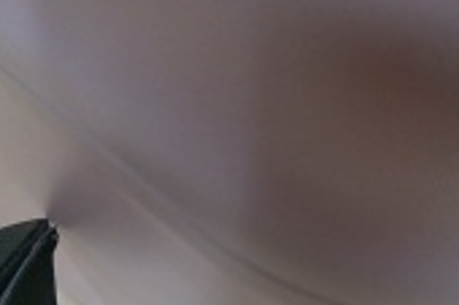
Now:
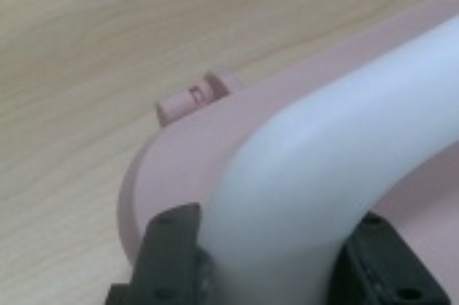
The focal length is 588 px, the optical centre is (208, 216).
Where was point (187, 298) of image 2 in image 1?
on the gripper
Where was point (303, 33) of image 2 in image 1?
out of view
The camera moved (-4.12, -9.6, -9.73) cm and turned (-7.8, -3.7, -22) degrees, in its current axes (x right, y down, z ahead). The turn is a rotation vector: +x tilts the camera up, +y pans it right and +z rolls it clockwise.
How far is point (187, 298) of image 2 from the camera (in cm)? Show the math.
Match in image 1: it moves with the camera, so can't triangulate
Depth ≈ 7.9 cm
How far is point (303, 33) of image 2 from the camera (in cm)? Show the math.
Match in image 1: out of view, so can't triangulate
Depth ≈ 32.0 cm
